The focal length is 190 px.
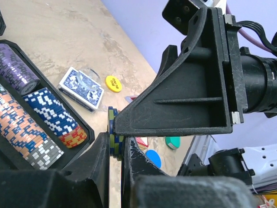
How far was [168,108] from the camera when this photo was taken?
13.7cm

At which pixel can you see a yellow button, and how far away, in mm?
(114, 83), 487 mm

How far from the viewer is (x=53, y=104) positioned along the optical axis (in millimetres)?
257

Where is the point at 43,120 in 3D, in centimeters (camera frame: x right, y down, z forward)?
(-13.2, 2.2, 24.9)

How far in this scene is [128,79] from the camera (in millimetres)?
557

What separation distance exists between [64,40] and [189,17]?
342mm

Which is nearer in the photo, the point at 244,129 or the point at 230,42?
the point at 230,42

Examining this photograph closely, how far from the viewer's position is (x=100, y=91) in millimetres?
414

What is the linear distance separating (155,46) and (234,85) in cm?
60.5

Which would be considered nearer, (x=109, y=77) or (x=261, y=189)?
(x=109, y=77)

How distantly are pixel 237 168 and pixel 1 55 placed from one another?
0.476m

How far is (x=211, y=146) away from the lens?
0.697 meters

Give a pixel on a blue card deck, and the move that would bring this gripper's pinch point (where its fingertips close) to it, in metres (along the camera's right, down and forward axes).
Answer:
[81, 86], offset (-0.103, -0.063, 0.234)

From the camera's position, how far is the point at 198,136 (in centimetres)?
67.1

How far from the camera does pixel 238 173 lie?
0.398 m

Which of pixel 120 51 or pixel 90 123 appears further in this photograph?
pixel 120 51

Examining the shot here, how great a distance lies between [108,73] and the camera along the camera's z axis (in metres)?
0.505

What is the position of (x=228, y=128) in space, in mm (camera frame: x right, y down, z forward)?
(61, 17, 129)

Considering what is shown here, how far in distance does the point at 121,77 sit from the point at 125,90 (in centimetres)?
4.2
